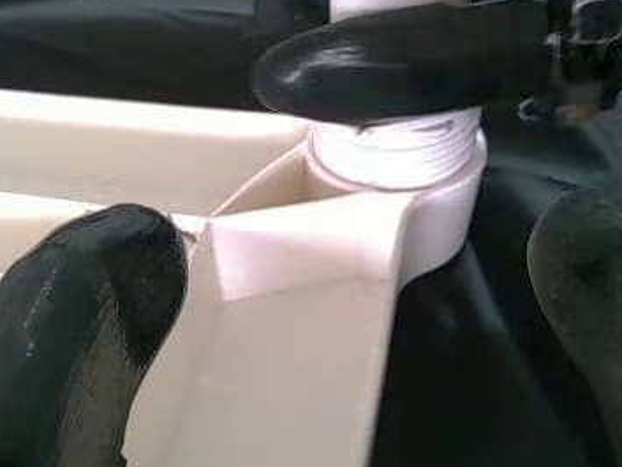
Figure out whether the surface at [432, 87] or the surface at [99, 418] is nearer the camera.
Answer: surface at [99, 418]
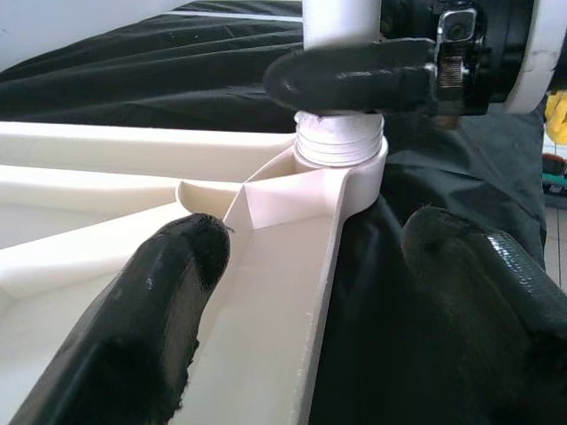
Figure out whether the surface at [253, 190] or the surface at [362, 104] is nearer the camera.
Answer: surface at [362, 104]
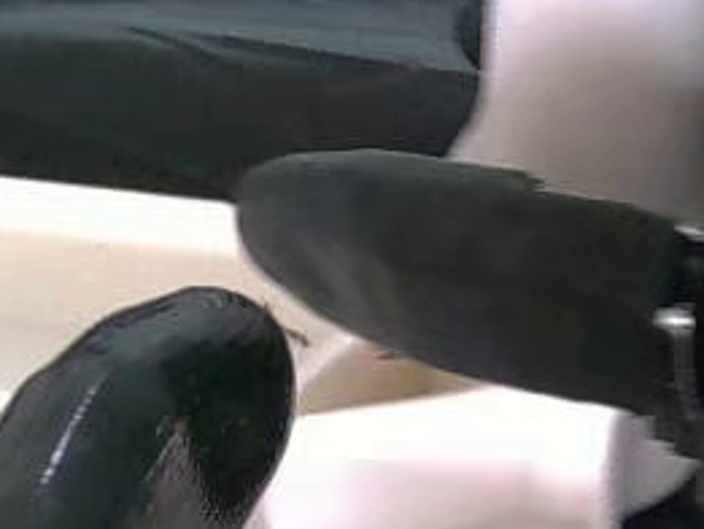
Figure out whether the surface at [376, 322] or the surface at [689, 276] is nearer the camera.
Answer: surface at [689, 276]
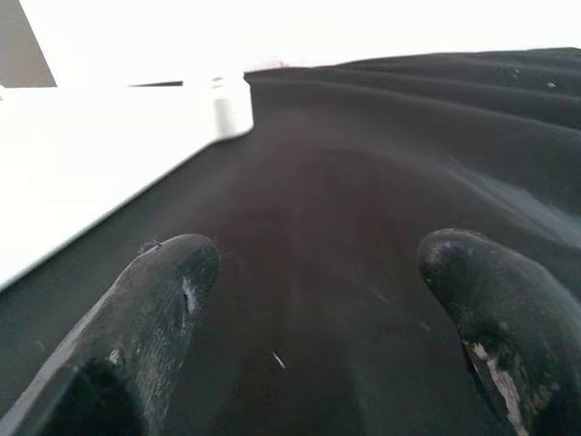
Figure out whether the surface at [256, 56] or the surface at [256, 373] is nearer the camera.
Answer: surface at [256, 373]
